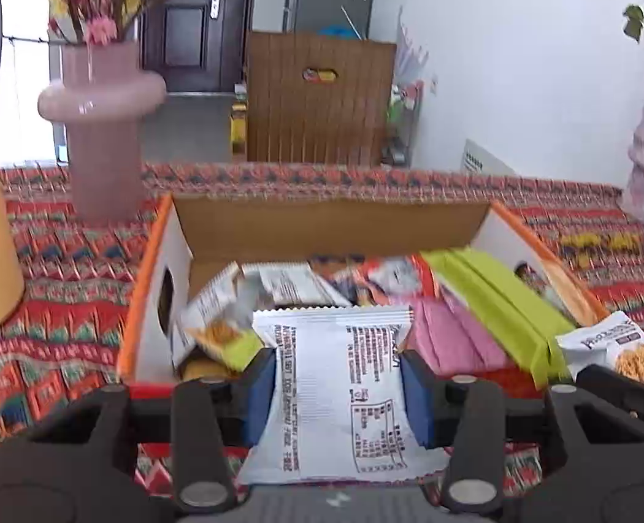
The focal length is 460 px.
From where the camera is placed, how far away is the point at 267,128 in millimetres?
1168

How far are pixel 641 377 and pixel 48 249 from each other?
500mm

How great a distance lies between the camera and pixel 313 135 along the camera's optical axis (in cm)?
119.3

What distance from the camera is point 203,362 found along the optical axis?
281 mm

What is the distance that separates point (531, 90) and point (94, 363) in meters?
1.333

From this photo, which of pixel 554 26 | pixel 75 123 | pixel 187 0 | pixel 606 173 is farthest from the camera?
pixel 187 0

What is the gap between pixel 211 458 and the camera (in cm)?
7.0

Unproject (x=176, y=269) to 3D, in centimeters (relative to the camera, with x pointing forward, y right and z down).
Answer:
(36.3, -11.9, 0.7)

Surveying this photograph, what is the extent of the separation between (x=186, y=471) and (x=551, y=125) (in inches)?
52.06

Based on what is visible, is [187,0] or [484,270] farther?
[187,0]

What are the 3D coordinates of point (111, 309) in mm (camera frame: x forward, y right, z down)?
(354, -176, 41)

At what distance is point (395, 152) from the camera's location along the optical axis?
2190 mm

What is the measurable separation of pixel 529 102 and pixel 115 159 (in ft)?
3.946

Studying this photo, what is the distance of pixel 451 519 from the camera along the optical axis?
5.4 centimetres

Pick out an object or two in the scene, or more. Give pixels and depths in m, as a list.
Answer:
- white snack packet (340, 391): 0.133 m
- counter (9, 379): 0.266 m

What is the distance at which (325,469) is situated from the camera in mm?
120

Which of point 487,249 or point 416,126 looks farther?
point 416,126

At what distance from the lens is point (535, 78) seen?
3.863 feet
